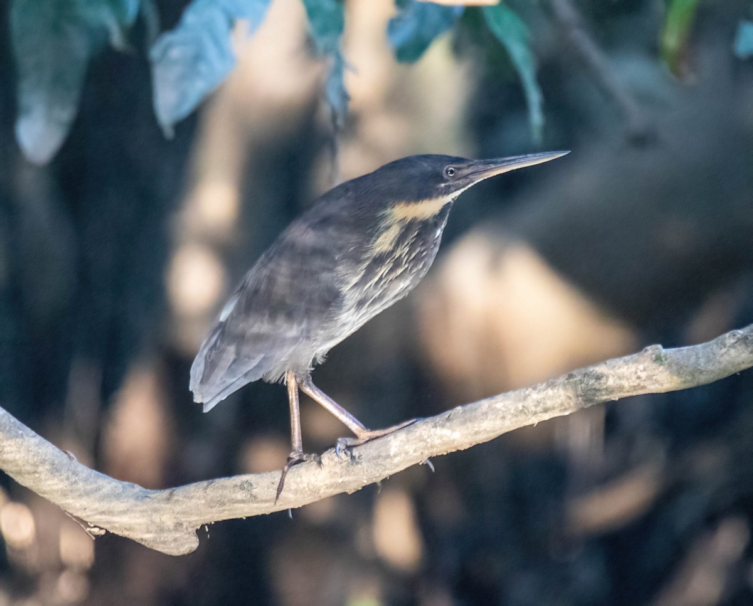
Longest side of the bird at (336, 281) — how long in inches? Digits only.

13.8

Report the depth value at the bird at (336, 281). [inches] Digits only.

36.0

